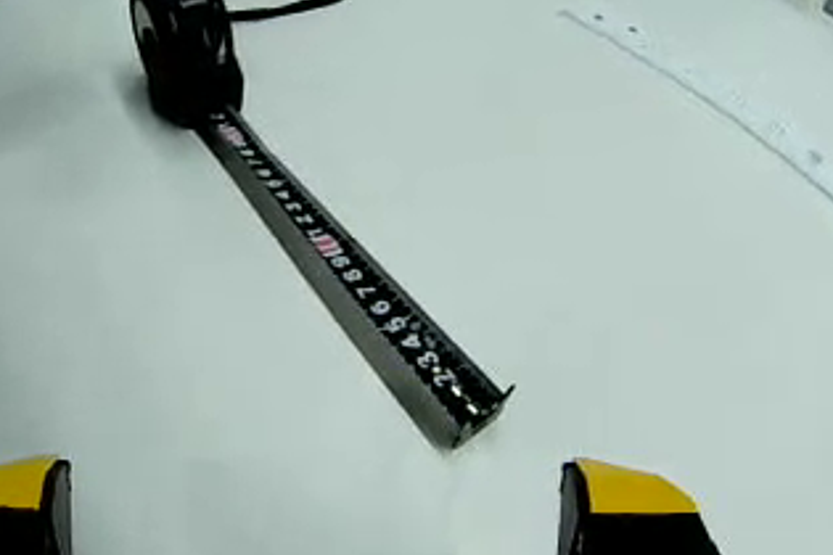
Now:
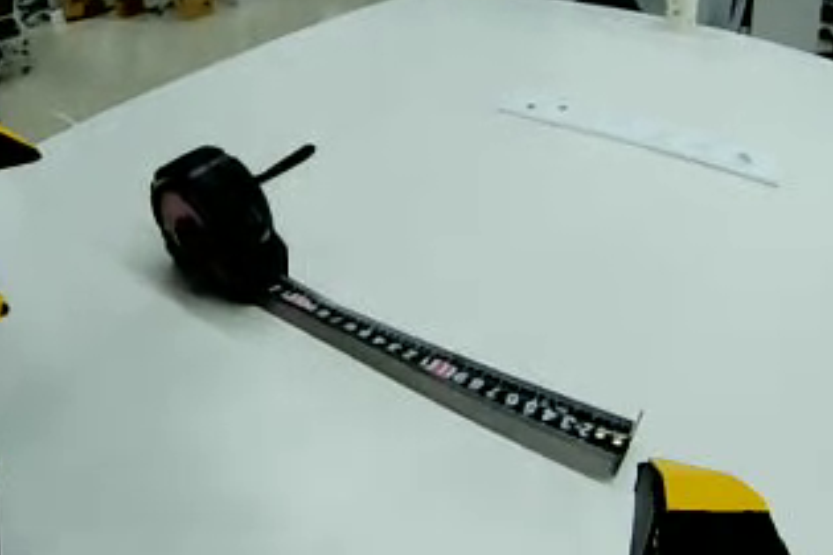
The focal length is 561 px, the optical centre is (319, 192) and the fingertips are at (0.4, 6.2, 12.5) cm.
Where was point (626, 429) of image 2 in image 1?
[490, 399]
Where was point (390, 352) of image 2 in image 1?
[287, 211]
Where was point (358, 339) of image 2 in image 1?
[266, 188]
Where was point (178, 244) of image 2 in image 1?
[147, 53]
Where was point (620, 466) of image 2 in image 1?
[469, 439]
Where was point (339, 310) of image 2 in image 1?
[265, 154]
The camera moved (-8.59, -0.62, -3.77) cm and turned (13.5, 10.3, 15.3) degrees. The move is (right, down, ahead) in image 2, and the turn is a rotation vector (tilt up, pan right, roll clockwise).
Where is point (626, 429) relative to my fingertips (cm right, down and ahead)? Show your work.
In image 1: (490, 399)
Lens distortion: too large to triangulate
Depth ≈ 20.9 cm
Right of the camera ≈ 13.8 cm
Down from the camera ≈ 10.7 cm
Offset = (right, down, depth) - fingertips = (13.8, 10.7, 20.9) - (0.4, 6.2, 12.5) = (13.4, 4.5, 8.4) cm
Between the fingers? no
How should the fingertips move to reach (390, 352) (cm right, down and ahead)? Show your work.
In image 1: (287, 211)
Lens distortion: small
Without the rotation = (287, 211) rotated by (-13.5, -10.3, -15.3) degrees = (206, 371)
Shift in x = 206 - 390 = -184 px
Pixels from centre = 206 - 319 = -113 px
Depth = (focal length × move right - pixels from centre × move ahead) / shift = (561 × (-8.59) - (-113) × (-3.77)) / (-184) = (-4818.99 - 426.01) / (-184) = -5245 / (-184) = 28.5 cm
Right of the camera ≈ 3.7 cm
Down from the camera ≈ 8.4 cm
Offset = (right, down, depth) - fingertips = (3.7, 8.4, 28.5) - (0.4, 6.2, 12.5) = (3.3, 2.2, 16.0) cm
Between the fingers? no
